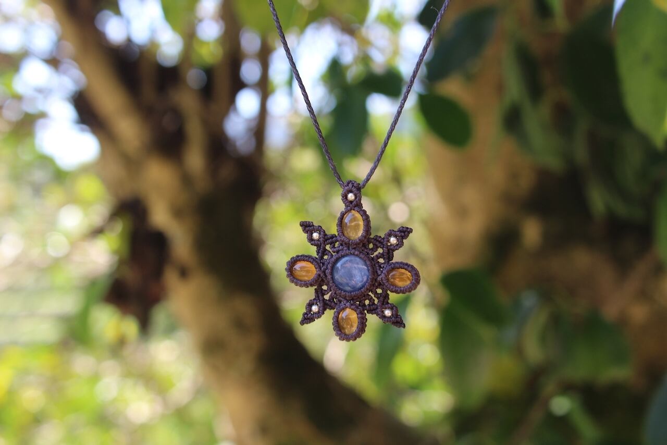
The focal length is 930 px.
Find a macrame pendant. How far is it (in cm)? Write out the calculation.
Location: (353, 270)
Edges: (349, 181), (357, 338)
Apparent size = √((357 − 349)² + (338 − 181)²) = 157 px
Real size ≈ 6.5 cm
Distance from the camera = focal length × real size / apparent size = 930 × 6.5 / 157 = 38.5 cm
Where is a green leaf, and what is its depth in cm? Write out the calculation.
Location: (470, 333)
Edges: (467, 407), (471, 269)
Apparent size = √((471 − 467)² + (407 − 269)²) = 138 px
Real size ≈ 7.3 cm
Distance from the camera = focal length × real size / apparent size = 930 × 7.3 / 138 = 49.2 cm
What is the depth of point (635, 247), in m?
0.594
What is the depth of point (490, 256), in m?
0.648
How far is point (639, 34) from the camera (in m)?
0.368
